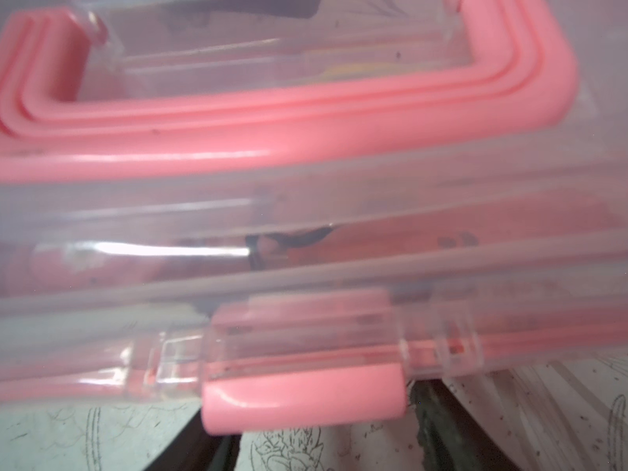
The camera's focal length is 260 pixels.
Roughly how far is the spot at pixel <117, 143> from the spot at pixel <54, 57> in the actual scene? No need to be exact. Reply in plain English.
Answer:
Measured point to point, the spot at pixel <117, 143> and the spot at pixel <54, 57> are 3 centimeters apart.
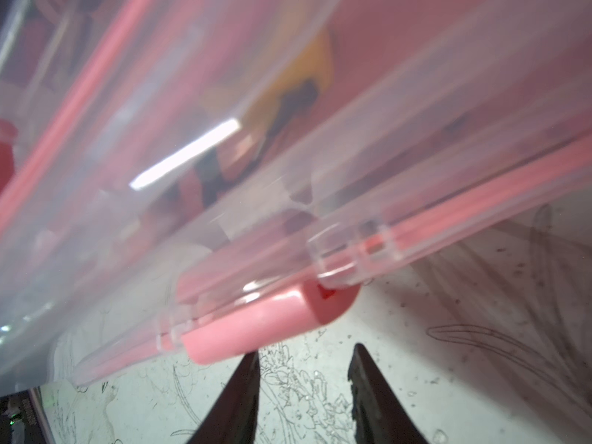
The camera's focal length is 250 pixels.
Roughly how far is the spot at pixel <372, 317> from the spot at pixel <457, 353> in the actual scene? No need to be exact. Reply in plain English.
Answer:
Measured point to point, the spot at pixel <372, 317> and the spot at pixel <457, 353> are 4 centimeters apart.
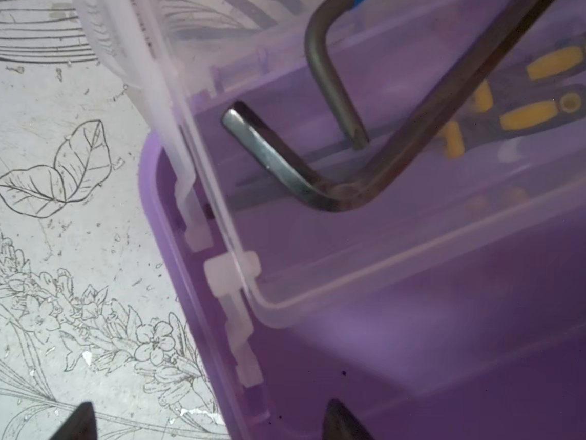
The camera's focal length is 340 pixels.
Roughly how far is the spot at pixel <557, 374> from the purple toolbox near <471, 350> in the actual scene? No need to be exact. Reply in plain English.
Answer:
Measured point to point, the spot at pixel <557, 374> and the purple toolbox near <471, 350> are 3 centimeters apart.
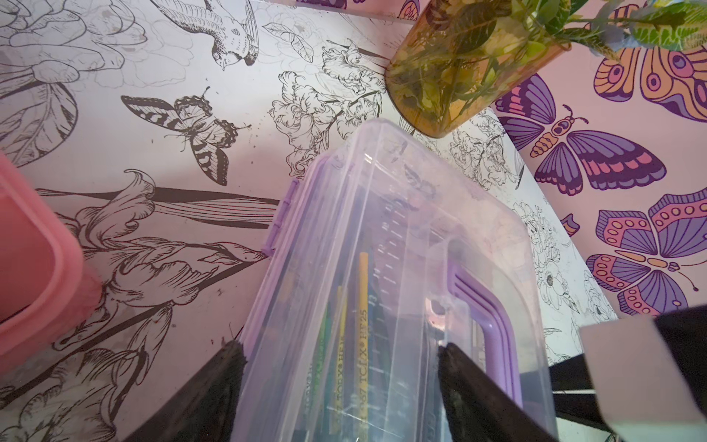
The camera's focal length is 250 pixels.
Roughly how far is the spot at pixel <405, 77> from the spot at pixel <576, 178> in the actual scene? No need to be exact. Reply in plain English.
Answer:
Measured point to point, the spot at pixel <405, 77> and the spot at pixel <576, 178> are 42 centimeters apart.
